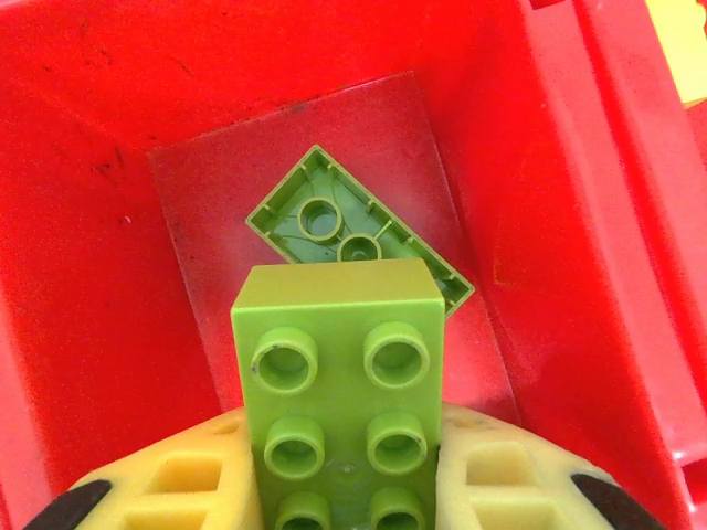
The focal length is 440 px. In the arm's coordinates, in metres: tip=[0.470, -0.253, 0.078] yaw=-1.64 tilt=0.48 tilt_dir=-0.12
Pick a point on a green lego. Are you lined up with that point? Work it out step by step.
Green lego: pixel (339, 341)
Where the gripper would land: (353, 426)
Gap right in the picture ≈ -0.003 m
Gap up in the picture ≈ 0.022 m
Picture right, in the arm's axes = (cos(yaw), sin(yaw)) = (cos(-1.64), sin(-1.64)) = (-0.069, -0.998)
Picture up, in the arm's axes = (-sin(yaw), cos(yaw)) = (0.998, -0.069)
Move = gap right · picture right + gap up · picture up = -0.003 · (-0.069, -0.998) + 0.022 · (0.998, -0.069) = (0.022, 0.001) m
New position = tip + move = (0.470, -0.253) + (0.022, 0.001) = (0.492, -0.252) m
Length of the move = √(0.022² + 0.001²) = 0.022 m
Lined up (within 0.02 m)? 0.022 ≥ 0.02, so no
